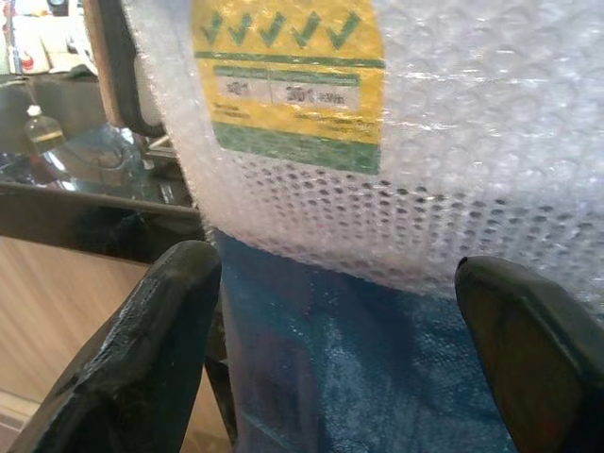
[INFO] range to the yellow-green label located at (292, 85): 14.5 centimetres.
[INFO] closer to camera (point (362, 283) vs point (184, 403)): Point (184, 403).
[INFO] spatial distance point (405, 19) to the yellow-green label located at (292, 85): 4.7 centimetres.
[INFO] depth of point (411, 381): 23.4 centimetres.
